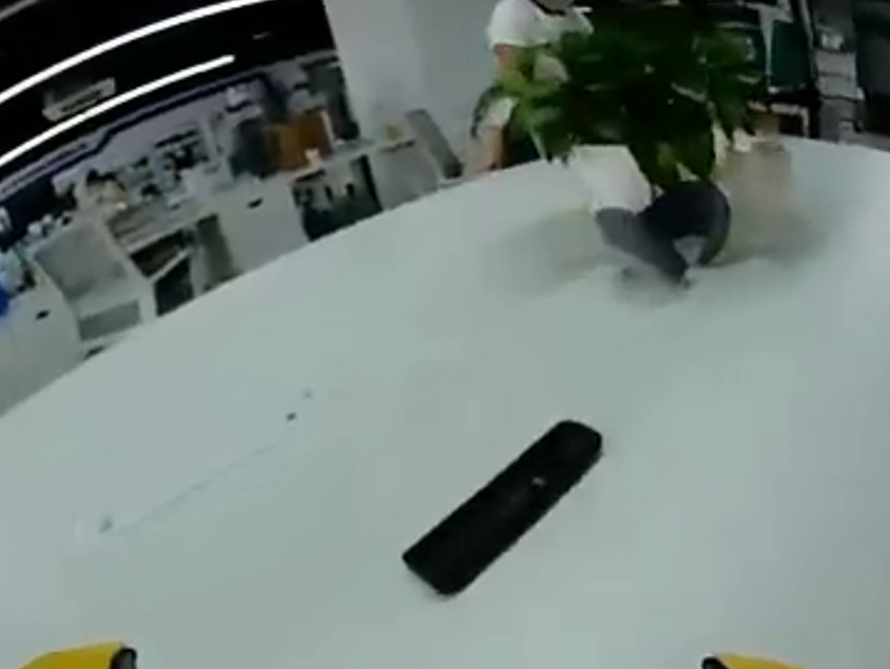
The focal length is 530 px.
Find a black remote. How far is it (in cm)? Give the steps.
Location: (495, 516)
Edge pixels: (489, 483), (528, 529)
Size in pixels = sqrt((528 - 489)**2 + (529 - 483)**2) = 60 px
Real size ~ 3.8 cm
Depth = focal length * real size / size in pixels = 530 * 3.8 / 60 = 33.6 cm
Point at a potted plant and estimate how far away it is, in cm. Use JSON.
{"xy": [662, 78], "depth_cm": 45.7}
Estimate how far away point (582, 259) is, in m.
0.609
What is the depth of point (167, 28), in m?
3.648
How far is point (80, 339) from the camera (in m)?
1.769
